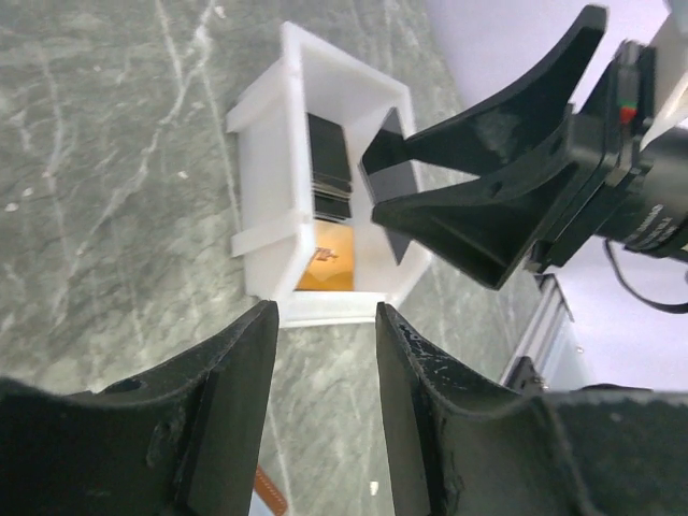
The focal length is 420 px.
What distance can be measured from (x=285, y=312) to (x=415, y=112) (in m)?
0.329

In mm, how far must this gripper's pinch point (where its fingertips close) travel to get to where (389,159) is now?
127

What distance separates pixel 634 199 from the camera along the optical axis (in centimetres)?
17.7

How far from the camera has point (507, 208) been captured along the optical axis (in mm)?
189

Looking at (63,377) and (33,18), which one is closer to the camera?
(63,377)

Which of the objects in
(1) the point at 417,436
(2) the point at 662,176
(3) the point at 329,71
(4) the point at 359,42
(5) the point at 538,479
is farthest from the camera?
(4) the point at 359,42

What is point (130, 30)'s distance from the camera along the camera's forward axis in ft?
0.864

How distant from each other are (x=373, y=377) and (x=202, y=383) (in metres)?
0.291

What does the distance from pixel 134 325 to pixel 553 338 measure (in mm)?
589

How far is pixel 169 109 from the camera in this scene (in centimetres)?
27.2

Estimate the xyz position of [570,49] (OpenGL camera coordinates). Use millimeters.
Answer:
(103, 95, -188)

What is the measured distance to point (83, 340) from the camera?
0.214 m

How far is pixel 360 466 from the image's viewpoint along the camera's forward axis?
32.6 cm

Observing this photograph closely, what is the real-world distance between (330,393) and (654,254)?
224 mm

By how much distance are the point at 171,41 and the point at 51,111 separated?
3.89 inches

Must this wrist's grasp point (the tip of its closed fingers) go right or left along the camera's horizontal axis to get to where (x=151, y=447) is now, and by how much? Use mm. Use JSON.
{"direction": "left", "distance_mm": 25}

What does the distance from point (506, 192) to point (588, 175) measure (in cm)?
3.1

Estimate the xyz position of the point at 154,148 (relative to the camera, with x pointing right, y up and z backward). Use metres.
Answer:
(-0.117, 0.069, -0.260)

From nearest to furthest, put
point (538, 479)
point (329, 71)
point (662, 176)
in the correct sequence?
point (538, 479) → point (662, 176) → point (329, 71)

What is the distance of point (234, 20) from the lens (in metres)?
0.324

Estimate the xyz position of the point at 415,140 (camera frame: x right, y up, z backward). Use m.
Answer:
(0.045, 0.074, -0.259)

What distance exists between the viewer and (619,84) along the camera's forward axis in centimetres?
15.8

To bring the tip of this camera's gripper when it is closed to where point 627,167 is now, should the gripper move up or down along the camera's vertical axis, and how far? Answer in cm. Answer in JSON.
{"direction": "up", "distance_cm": 5.2}

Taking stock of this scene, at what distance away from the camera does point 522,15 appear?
54.1cm

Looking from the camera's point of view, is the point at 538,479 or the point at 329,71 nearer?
the point at 538,479

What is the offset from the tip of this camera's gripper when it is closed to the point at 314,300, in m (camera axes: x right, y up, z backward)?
(-0.019, -0.006, -0.119)

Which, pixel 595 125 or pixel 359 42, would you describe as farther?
pixel 359 42
